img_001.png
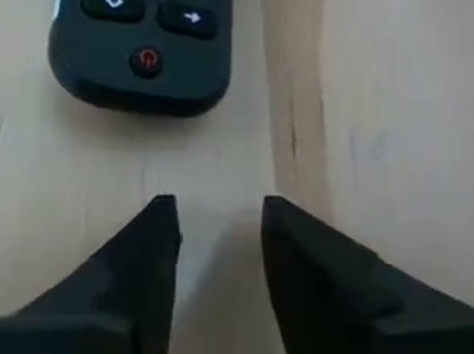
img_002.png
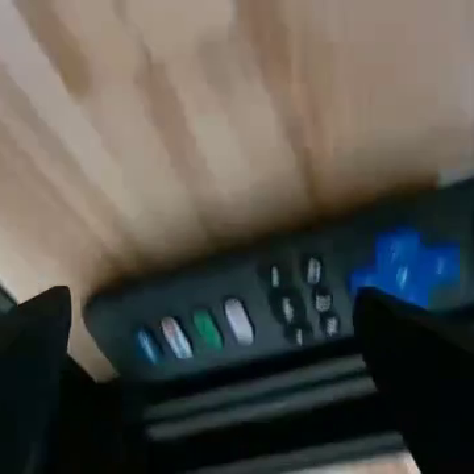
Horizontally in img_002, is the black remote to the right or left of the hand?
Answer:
Right.
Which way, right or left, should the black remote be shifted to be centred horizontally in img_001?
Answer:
Right.
